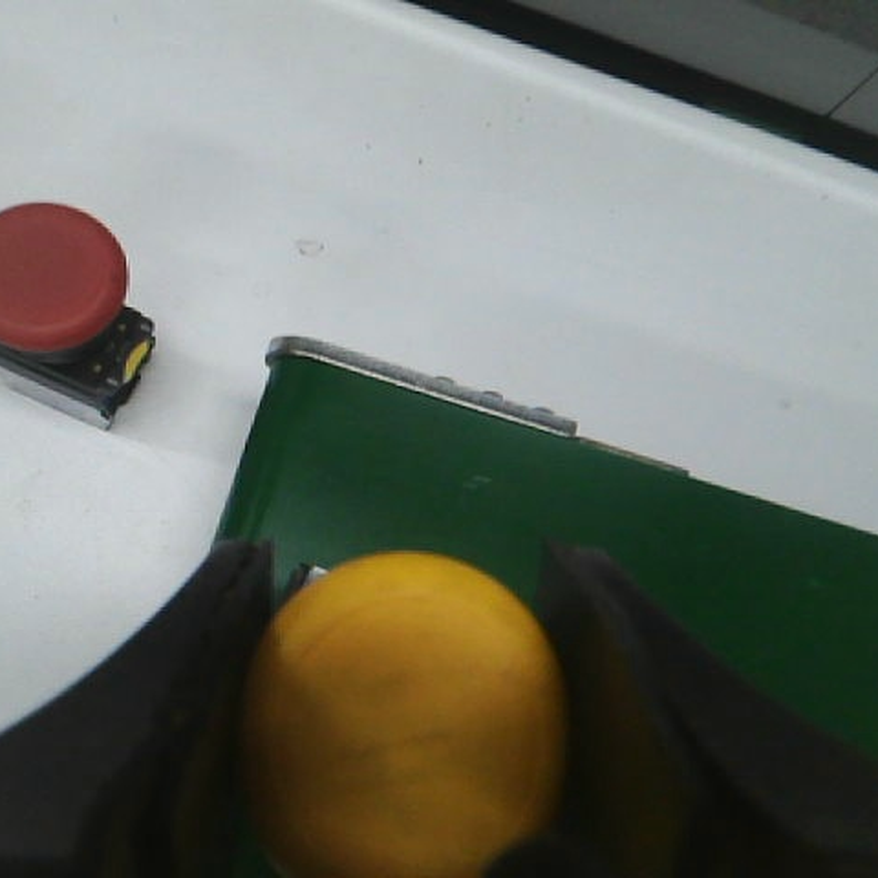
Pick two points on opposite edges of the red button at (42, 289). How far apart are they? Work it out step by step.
True span ~ 3.6 cm
Opposite edges: (42, 203), (42, 352)
Span in pixels = 352 - 203 = 149 px
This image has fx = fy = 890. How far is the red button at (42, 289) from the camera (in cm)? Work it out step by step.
Depth = focal length * true span / span in pixels = 890 * 3.6 / 149 = 21.5 cm
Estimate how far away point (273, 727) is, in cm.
10.3
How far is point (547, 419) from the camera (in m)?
0.23
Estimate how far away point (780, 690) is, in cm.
21.9
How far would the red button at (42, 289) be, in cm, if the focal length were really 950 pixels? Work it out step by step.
Depth = focal length * true span / span in pixels = 950 * 3.6 / 149 = 23.0 cm
